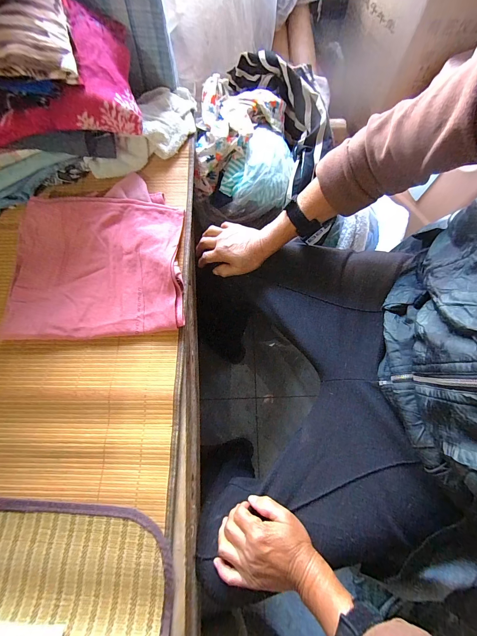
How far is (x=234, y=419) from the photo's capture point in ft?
2.81

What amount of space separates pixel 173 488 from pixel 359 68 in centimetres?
129.4

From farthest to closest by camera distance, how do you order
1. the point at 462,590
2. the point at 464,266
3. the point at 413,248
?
the point at 413,248, the point at 462,590, the point at 464,266

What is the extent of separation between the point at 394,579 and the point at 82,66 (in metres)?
0.84

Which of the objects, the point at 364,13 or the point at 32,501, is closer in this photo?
the point at 32,501

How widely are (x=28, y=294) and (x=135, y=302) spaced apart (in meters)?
0.17

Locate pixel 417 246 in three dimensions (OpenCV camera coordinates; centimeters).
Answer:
(30.3, -12.0, 45.9)

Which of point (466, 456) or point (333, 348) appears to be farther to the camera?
point (333, 348)

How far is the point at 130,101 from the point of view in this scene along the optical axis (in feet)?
1.50

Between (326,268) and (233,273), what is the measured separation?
6.29 inches

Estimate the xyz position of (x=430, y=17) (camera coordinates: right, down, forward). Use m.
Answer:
(0.504, -0.784, 0.713)

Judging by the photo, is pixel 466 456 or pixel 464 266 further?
pixel 464 266

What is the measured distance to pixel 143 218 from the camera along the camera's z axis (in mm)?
468

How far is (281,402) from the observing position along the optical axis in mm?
878

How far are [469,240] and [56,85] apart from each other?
53.8cm

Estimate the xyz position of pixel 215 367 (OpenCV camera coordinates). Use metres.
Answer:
(-0.072, 0.163, 0.903)

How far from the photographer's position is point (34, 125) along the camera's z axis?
41.5cm

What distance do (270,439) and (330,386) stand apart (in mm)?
493

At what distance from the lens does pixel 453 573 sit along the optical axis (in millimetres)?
341

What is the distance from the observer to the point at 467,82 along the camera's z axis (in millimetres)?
210

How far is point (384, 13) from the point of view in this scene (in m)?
0.80

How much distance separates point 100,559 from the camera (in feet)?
1.14

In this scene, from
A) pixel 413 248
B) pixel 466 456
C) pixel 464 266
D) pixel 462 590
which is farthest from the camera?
pixel 413 248
